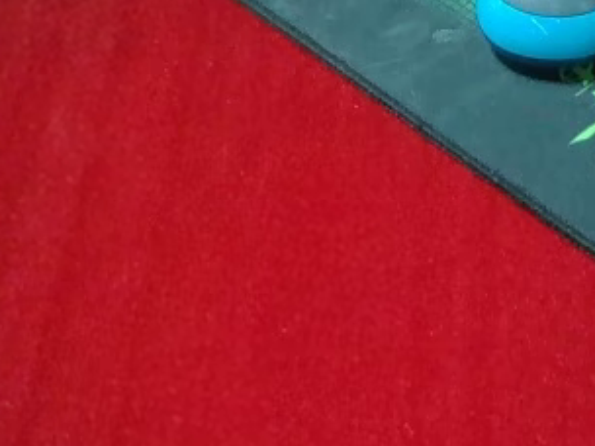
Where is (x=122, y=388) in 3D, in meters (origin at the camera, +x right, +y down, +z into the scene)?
(-0.056, 0.053, 0.386)

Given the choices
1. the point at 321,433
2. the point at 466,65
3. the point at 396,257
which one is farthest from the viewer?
the point at 466,65

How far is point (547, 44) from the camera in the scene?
1.378ft

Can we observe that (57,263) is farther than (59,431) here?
Yes

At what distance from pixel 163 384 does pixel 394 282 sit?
8.3 cm

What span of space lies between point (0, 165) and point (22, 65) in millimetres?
47

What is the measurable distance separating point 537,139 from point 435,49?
56 millimetres

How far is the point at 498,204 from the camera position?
1.342 ft

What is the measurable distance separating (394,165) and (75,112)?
0.121m

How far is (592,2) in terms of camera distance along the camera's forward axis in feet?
1.365

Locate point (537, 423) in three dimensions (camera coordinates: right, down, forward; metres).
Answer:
(0.074, 0.062, 0.362)

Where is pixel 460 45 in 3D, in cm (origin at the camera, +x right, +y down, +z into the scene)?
(6.1, -6.7, 44.8)

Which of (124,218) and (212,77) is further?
(212,77)

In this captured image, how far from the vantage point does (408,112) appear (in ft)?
1.425

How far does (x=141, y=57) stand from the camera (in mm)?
463

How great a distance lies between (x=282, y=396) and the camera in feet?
1.239

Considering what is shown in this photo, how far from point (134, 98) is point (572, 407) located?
0.656 ft

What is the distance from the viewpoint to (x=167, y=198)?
0.426 m

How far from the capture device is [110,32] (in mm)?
472

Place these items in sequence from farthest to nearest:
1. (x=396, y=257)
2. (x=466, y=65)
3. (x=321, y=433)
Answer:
(x=466, y=65), (x=396, y=257), (x=321, y=433)

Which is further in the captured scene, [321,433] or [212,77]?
[212,77]

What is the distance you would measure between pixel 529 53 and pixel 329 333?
12.7cm

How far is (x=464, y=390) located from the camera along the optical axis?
371 mm
